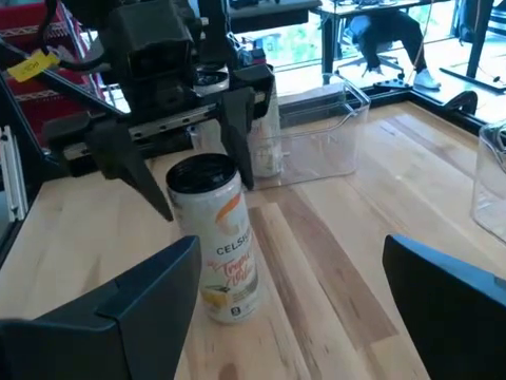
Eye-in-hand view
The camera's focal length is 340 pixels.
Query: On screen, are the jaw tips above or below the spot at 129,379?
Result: above
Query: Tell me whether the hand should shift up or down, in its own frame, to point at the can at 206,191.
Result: down
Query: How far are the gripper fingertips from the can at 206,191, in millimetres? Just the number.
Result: 141
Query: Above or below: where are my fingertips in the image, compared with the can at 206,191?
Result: below
